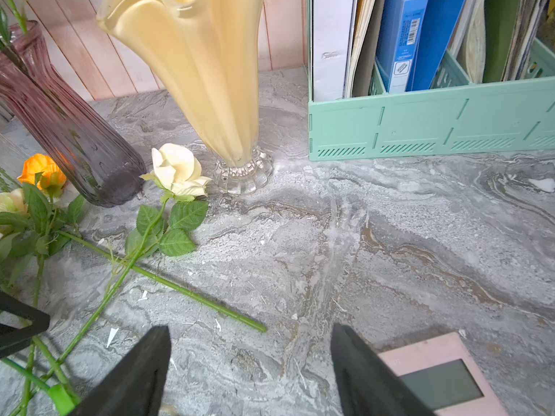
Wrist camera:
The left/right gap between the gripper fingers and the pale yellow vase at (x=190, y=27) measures 1.8 inches left.
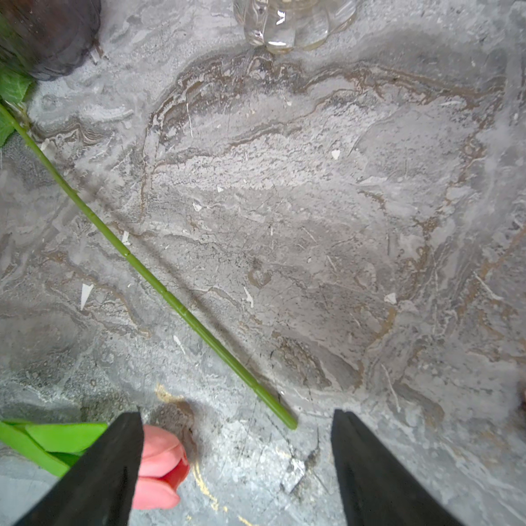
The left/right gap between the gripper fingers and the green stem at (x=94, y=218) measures 4.0 inches left.
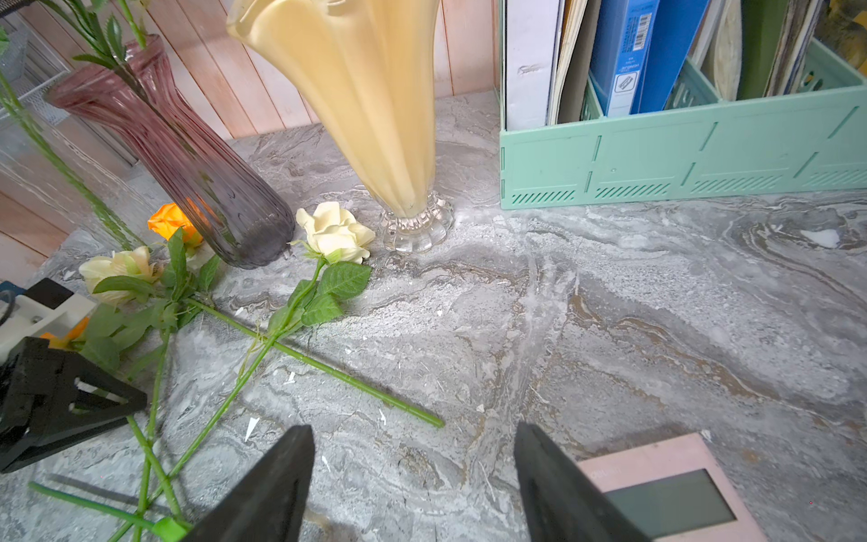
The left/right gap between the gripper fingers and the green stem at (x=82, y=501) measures 11.9 inches left.
